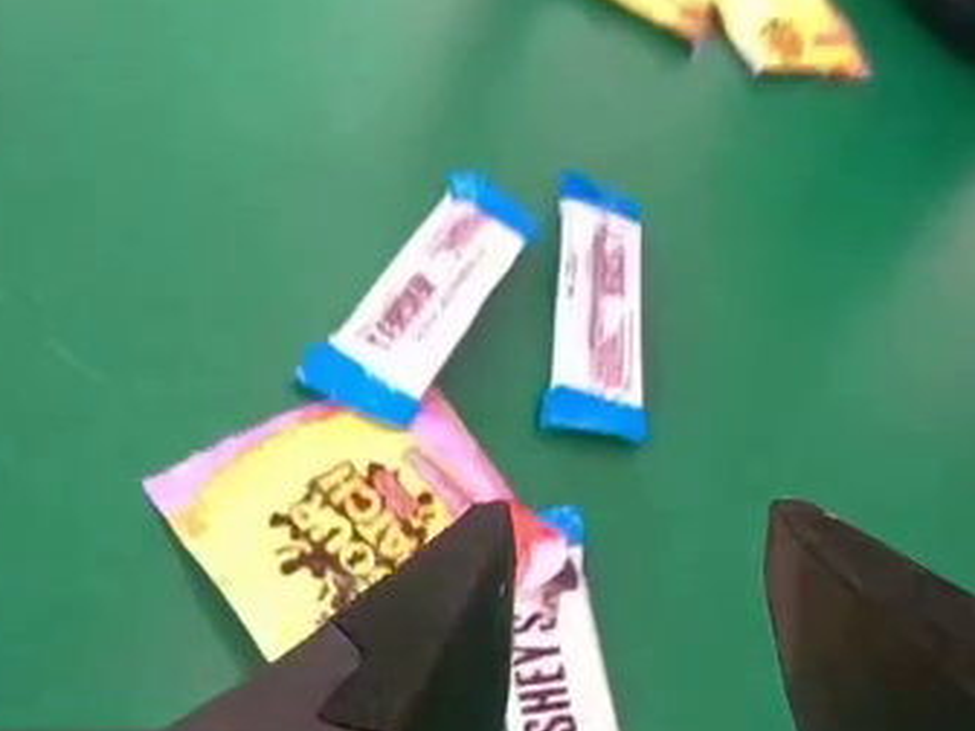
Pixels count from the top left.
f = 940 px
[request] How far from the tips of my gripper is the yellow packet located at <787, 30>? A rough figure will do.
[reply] 37 centimeters
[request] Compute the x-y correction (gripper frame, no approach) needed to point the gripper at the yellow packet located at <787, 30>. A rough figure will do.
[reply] right: 9 centimeters / up: 6 centimeters
